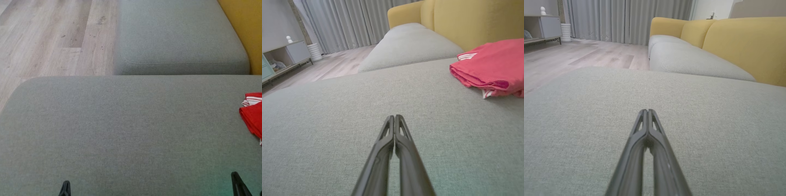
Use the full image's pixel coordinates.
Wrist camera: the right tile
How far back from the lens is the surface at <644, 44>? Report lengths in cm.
357.9 cm
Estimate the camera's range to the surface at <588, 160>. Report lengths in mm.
166 mm
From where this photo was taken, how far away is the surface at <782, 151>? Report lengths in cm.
22.0 cm
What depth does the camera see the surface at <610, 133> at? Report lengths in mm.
204 mm
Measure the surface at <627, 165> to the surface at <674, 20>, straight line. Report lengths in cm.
304.5 cm
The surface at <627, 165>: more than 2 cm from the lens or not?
yes
